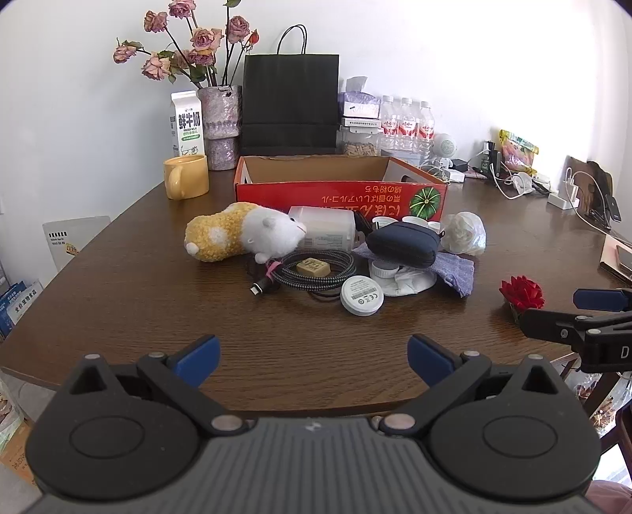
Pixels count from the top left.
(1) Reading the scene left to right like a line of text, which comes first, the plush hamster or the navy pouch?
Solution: the plush hamster
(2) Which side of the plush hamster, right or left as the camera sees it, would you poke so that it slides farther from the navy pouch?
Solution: right
